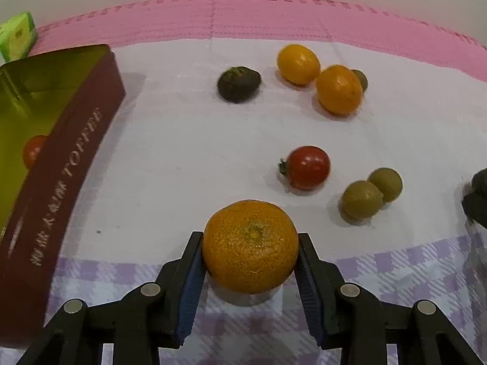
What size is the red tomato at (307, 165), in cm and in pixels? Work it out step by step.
True span ≈ 2.9 cm
Edges: (288, 181), (325, 152)
Span in the image = √((325 - 288)² + (181 - 152)²) = 47 px
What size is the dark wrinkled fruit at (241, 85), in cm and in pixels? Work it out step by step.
True span ≈ 3.2 cm
Edges: (220, 75), (255, 92)
Span in the image = √((255 - 220)² + (92 - 75)²) = 39 px
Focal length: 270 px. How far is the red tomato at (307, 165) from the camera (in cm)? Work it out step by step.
Depth = focal length · true span / span in the image = 270 · 2.9 / 47 = 16.7 cm
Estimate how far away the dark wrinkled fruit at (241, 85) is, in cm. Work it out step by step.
Depth = focal length · true span / span in the image = 270 · 3.2 / 39 = 22.2 cm
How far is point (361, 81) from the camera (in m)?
0.21
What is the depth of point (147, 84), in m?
0.23
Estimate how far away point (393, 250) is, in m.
0.14
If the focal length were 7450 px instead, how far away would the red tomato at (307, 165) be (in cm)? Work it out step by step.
Depth = focal length · true span / span in the image = 7450 · 2.9 / 47 = 459.7 cm
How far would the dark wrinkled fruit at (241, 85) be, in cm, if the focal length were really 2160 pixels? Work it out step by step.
Depth = focal length · true span / span in the image = 2160 · 3.2 / 39 = 177.2 cm
